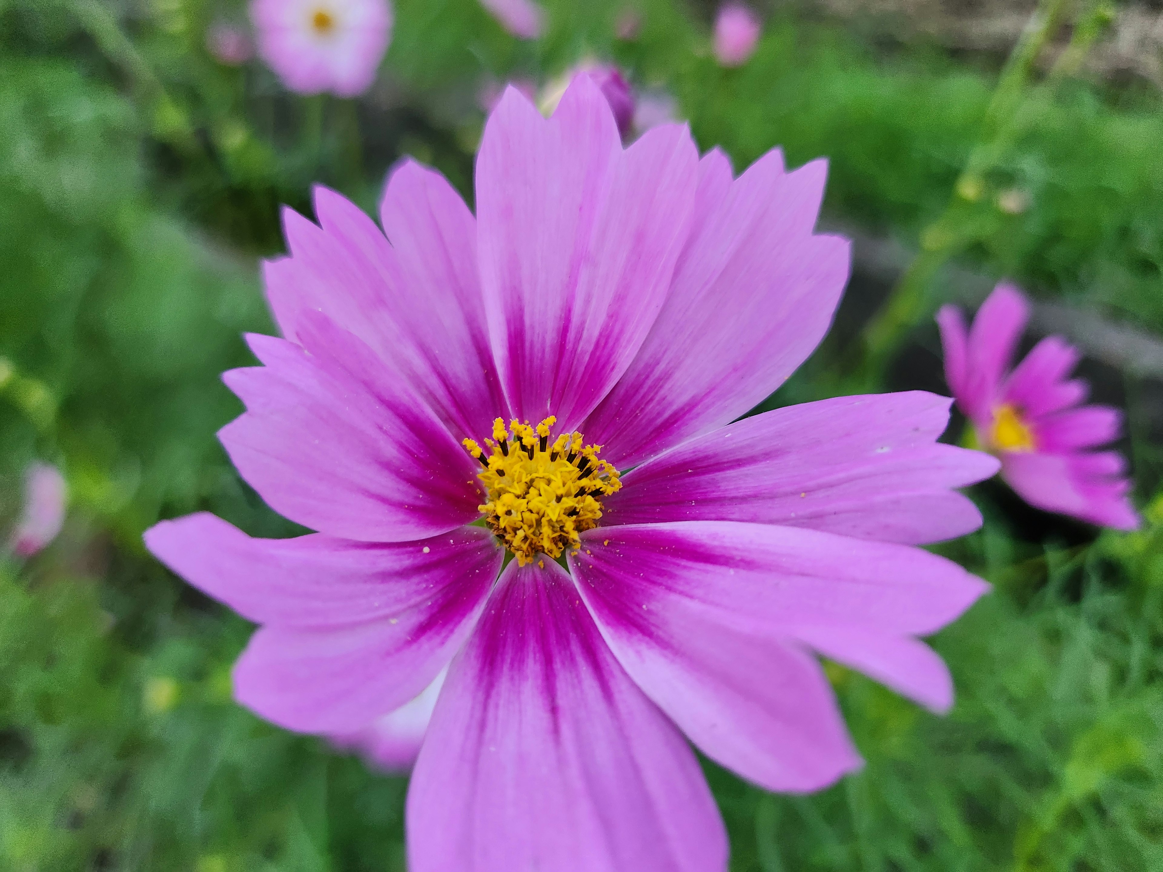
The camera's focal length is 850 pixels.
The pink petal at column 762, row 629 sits eight centimetres from the camera.
